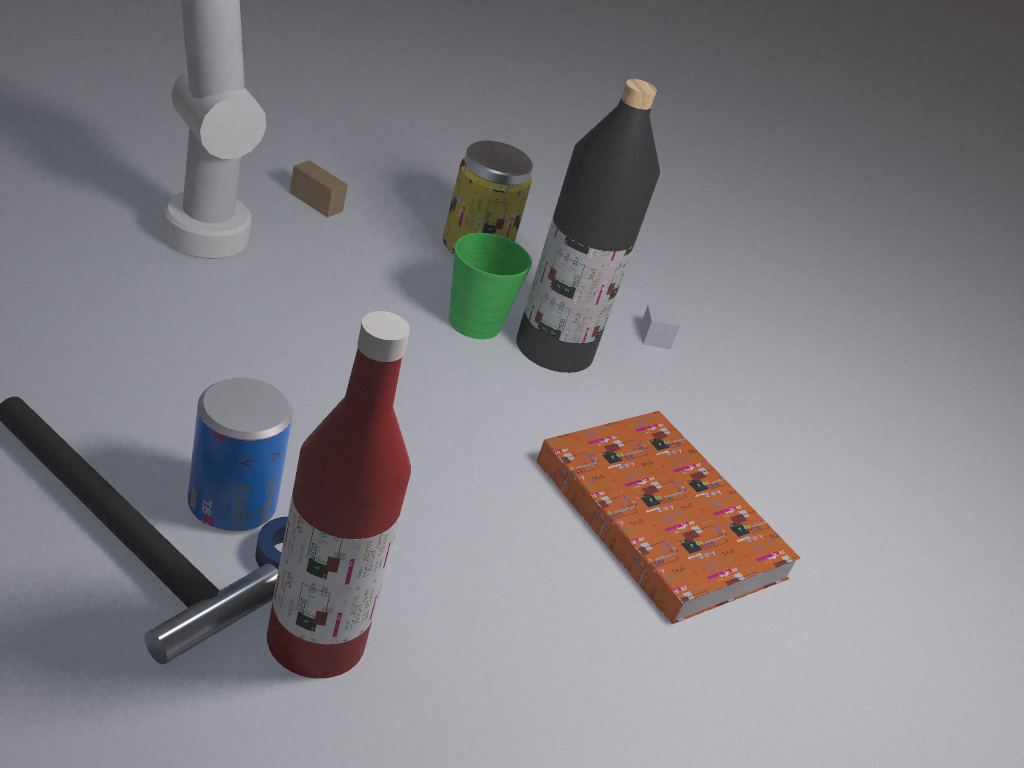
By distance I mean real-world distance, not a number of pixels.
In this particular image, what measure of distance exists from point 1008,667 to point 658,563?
342mm

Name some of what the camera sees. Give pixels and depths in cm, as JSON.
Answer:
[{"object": "cup", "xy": [484, 291], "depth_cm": 123.0}, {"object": "book", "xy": [666, 514], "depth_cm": 108.4}]

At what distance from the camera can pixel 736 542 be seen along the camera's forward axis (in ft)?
3.535

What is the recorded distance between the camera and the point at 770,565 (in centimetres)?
106.4

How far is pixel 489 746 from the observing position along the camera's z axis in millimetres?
877

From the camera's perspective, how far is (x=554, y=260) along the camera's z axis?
1203 mm

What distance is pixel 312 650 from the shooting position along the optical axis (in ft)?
2.843

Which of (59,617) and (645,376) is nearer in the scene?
(59,617)

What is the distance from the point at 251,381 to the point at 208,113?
34.3 centimetres

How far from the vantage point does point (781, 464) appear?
4.053ft

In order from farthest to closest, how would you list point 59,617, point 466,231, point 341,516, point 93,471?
point 466,231 → point 93,471 → point 59,617 → point 341,516

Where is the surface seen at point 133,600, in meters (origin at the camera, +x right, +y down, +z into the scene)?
(-0.287, 0.164, 0.901)

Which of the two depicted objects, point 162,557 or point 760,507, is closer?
point 162,557

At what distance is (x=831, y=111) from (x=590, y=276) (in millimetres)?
1066

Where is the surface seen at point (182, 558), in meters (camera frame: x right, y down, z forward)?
(-0.253, 0.134, 0.913)

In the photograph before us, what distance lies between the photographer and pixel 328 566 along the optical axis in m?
0.814

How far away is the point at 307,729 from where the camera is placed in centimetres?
85.0

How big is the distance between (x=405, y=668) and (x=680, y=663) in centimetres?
23.3
